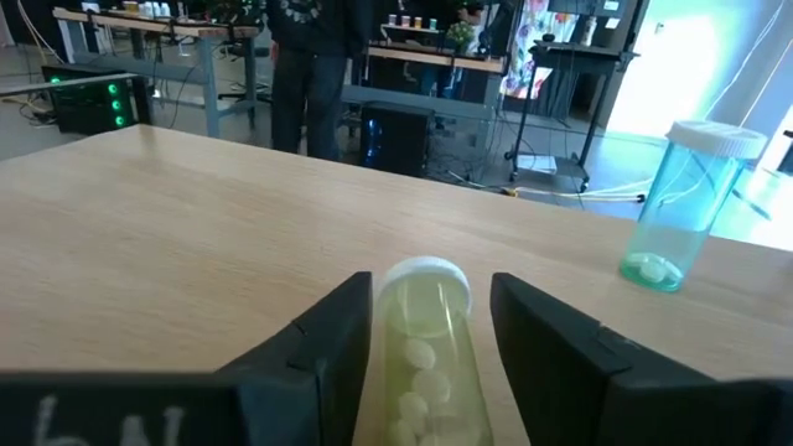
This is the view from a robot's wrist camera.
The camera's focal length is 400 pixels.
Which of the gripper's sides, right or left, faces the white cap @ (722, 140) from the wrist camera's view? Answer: right
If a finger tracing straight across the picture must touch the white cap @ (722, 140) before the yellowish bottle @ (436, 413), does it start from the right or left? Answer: right
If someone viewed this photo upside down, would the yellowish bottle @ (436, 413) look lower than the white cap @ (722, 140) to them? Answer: no
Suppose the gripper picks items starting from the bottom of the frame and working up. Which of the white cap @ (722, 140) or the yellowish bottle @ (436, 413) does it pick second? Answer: the white cap
